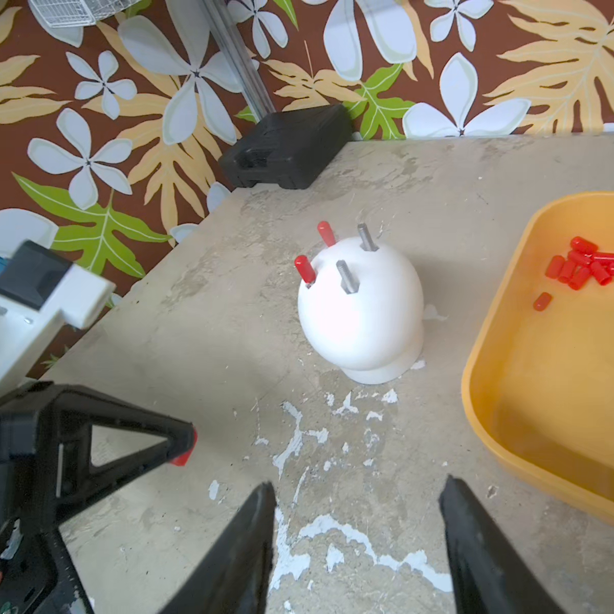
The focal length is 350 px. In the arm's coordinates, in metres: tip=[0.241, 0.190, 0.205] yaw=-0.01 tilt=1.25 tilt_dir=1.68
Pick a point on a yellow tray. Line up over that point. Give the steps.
Yellow tray: at (480, 373)
Going straight down, the gripper lands at: (457, 597)
Error right in the image: about 0.047 m
Error up in the image: about 0.116 m
Image right, in the arm's axes = (cos(yaw), sin(yaw)) = (cos(-0.01), sin(-0.01)) = (1.000, -0.010)
Image up, in the arm's axes = (-sin(yaw), cos(yaw)) = (0.010, 1.000)
Move = error right * image right + error up * image up = 0.047 * (1.000, -0.010) + 0.116 * (0.010, 1.000) = (0.048, 0.116) m
Goal = tip + move = (0.241, 0.190) + (0.048, 0.116) = (0.289, 0.306) m
Distance to move = sqrt(0.048^2 + 0.116^2) = 0.126 m
Already lined up (within 0.02 m)? 0.126 >= 0.02, so no
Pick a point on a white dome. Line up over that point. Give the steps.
White dome: at (360, 313)
Going straight down, the gripper lands at: (457, 597)
Error right in the image: about -0.032 m
Error up in the image: about 0.157 m
Image right, in the arm's axes = (cos(yaw), sin(yaw)) = (cos(-0.01), sin(-0.01)) = (1.000, -0.010)
Image up, in the arm's axes = (-sin(yaw), cos(yaw)) = (0.010, 1.000)
Move = error right * image right + error up * image up = -0.032 * (1.000, -0.010) + 0.157 * (0.010, 1.000) = (-0.030, 0.157) m
Goal = tip + move = (0.241, 0.190) + (-0.030, 0.157) = (0.211, 0.347) m
Distance to move = sqrt((-0.030)^2 + 0.157^2) = 0.160 m
Already lined up (within 0.02 m)? 0.160 >= 0.02, so no
